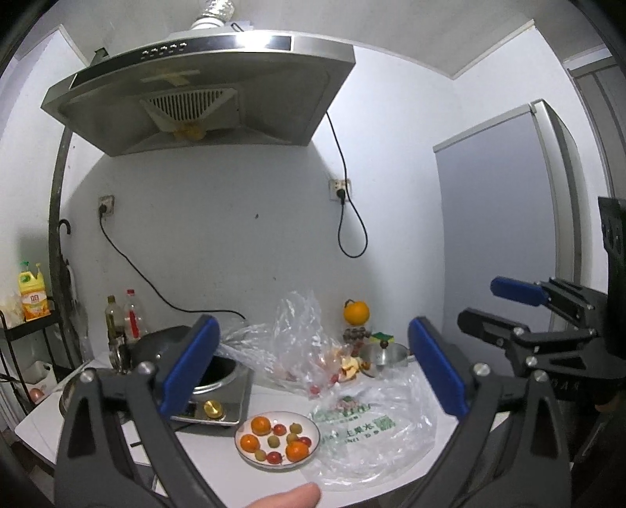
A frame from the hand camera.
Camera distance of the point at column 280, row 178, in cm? 90
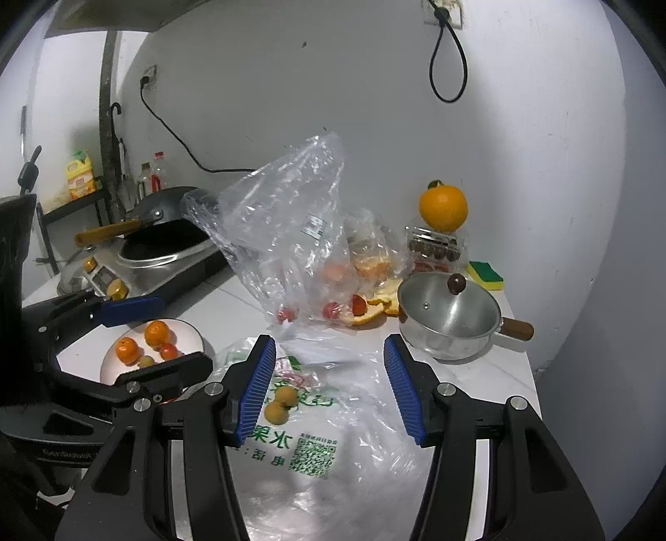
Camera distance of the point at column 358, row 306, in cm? 40
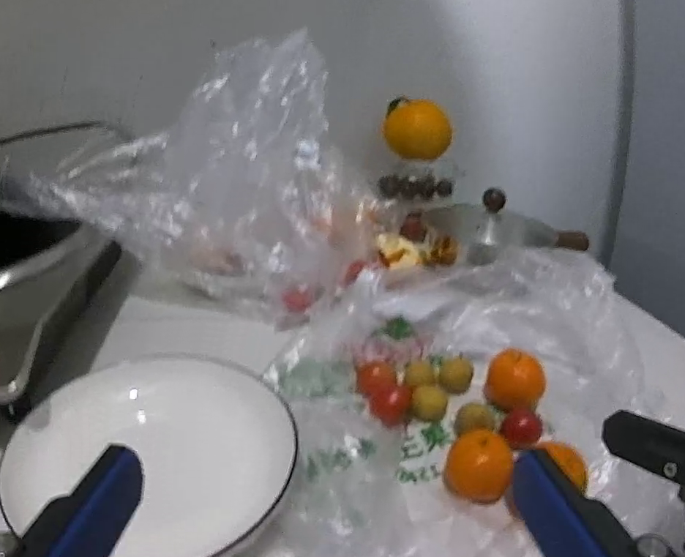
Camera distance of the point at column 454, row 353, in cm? 35
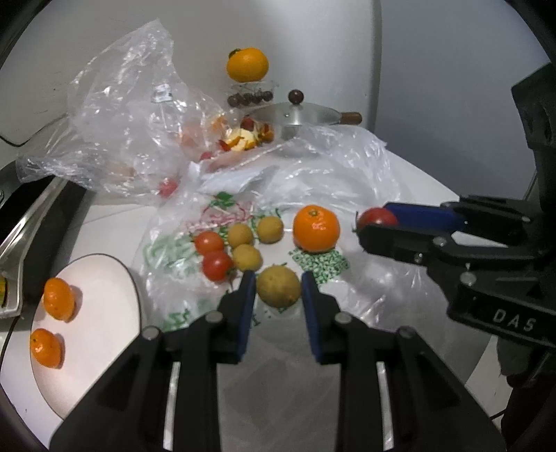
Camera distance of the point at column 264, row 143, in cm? 36
